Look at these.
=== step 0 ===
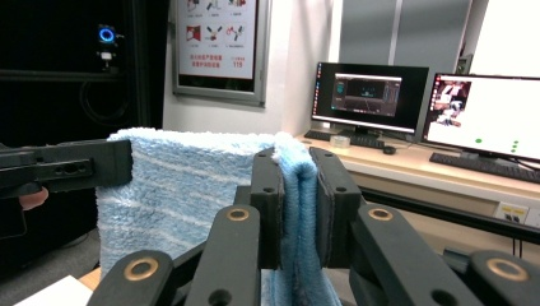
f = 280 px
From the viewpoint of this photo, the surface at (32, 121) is 3.9 feet away.
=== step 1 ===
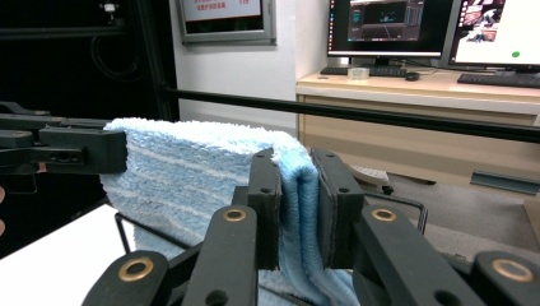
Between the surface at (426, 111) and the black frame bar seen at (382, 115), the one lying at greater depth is the surface at (426, 111).
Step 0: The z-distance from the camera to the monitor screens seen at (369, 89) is 5.2 feet.
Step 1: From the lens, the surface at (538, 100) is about 3.2 feet away.
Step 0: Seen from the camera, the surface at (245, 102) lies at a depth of 4.8 feet.
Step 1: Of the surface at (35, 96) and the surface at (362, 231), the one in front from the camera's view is the surface at (362, 231).
